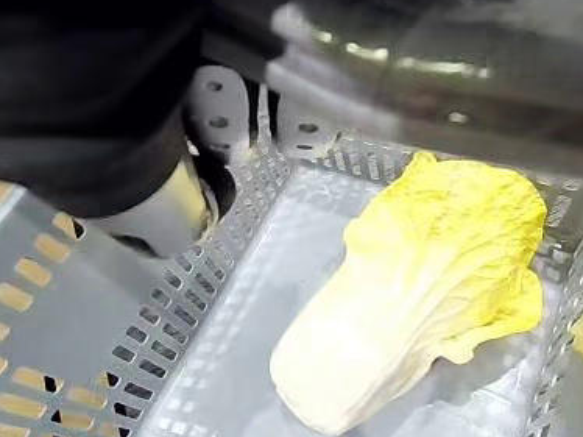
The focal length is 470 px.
Give me the direct distance from the basket at x=75, y=380 to the pale yellow Chinese cabbage at x=432, y=269. No need to be exact. -> 20 cm.
how big is the pale yellow Chinese cabbage at x=432, y=269 lengthwise
No need to be exact. -> 16 cm.
